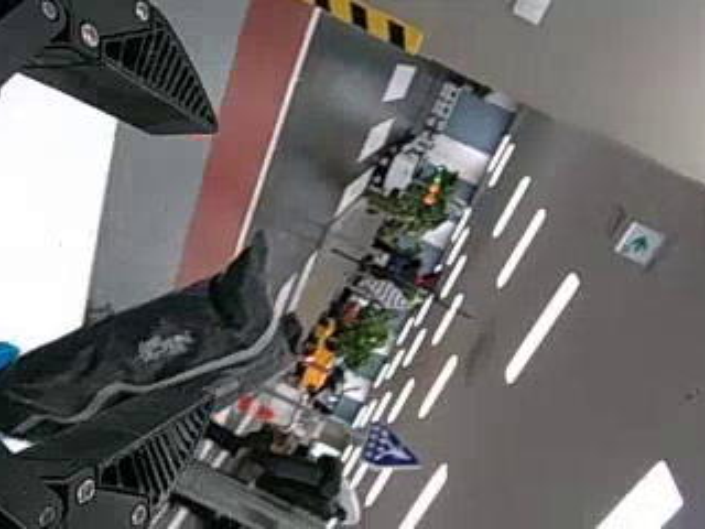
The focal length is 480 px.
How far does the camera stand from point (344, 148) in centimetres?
488.3

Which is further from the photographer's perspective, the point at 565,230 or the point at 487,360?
the point at 487,360

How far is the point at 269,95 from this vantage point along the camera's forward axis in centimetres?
292.2

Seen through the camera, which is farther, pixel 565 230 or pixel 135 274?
pixel 565 230

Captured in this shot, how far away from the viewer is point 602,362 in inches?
120.10

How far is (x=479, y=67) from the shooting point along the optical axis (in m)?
1.997

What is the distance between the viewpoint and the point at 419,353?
7850mm

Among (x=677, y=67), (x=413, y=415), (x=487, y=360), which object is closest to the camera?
(x=677, y=67)

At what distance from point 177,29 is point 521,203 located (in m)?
5.963

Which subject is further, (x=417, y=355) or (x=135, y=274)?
(x=417, y=355)

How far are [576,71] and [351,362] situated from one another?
6934mm

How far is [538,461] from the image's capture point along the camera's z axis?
3.321 meters

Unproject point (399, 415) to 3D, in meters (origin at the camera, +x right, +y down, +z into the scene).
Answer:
(0.788, 2.470, 7.764)

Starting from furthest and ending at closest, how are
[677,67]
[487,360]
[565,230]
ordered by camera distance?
[487,360] > [565,230] > [677,67]

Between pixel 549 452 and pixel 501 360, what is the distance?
1821mm

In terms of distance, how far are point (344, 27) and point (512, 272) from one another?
3686 mm

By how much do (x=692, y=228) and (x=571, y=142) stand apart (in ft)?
11.936

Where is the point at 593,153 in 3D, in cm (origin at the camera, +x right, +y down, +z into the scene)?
(263.6, -121.7, 499.4)

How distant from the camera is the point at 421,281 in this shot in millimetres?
7893

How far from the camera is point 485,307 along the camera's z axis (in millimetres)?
6188

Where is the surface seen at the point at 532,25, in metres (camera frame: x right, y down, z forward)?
(0.741, -0.987, 1.898)

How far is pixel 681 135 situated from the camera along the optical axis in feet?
6.166

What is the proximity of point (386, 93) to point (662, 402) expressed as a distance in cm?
429.5
